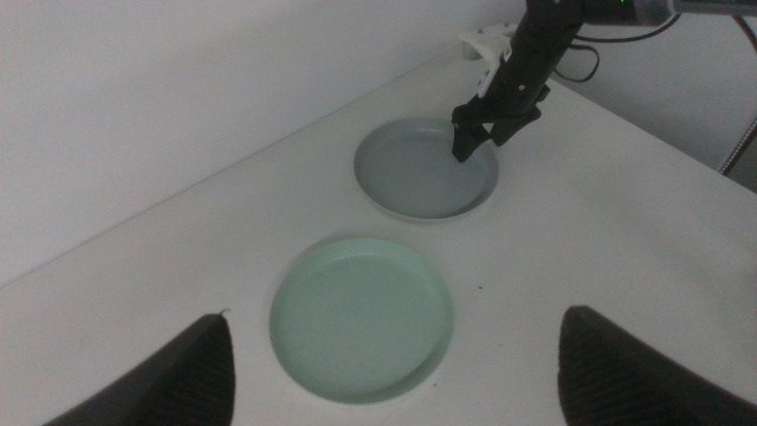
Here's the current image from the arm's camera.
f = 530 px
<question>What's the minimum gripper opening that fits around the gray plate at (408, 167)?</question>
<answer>approx. 19.0cm</answer>
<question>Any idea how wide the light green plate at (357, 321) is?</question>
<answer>approx. 18.8cm</answer>
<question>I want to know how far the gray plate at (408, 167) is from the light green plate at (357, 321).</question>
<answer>approx. 24.8cm</answer>
